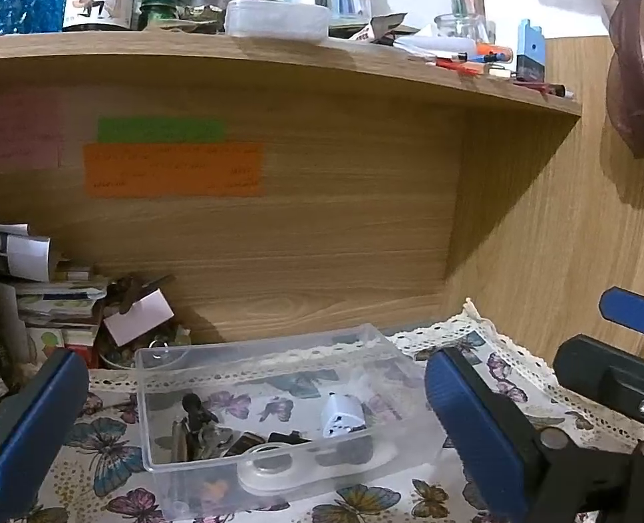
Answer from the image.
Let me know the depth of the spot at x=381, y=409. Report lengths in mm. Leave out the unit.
433
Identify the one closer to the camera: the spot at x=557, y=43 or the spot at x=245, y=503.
spot at x=245, y=503
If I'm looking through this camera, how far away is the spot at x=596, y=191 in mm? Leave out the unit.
389
